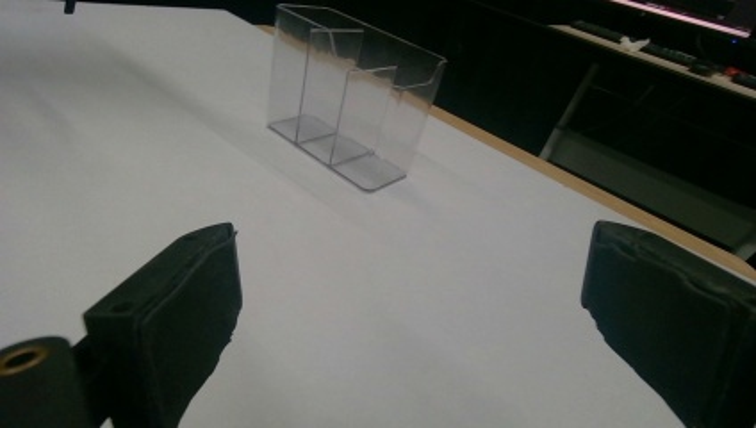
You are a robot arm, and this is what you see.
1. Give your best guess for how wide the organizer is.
13.2 cm
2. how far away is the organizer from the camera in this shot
26.5 cm
